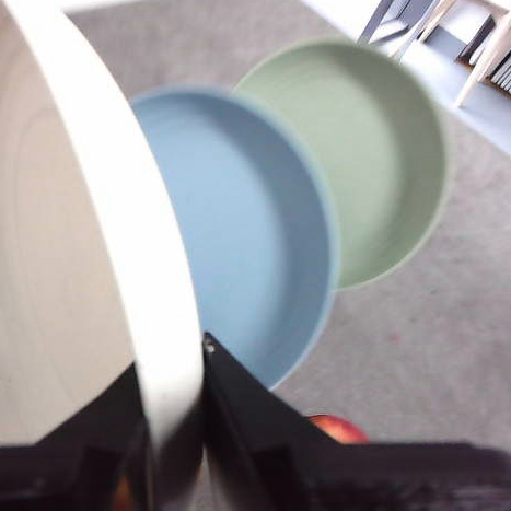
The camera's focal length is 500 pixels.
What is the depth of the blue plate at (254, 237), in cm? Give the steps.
True size ≈ 16.2 cm
Opposite edges: (208, 91), (294, 365)
Apparent size = √((294 − 208)² + (365 − 91)²) = 287 px
Distance = focal length × true size ÷ apparent size = 500 × 16.2 ÷ 287 = 28.2 cm
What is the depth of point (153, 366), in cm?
8.9
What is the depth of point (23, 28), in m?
0.090
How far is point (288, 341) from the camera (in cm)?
28.0
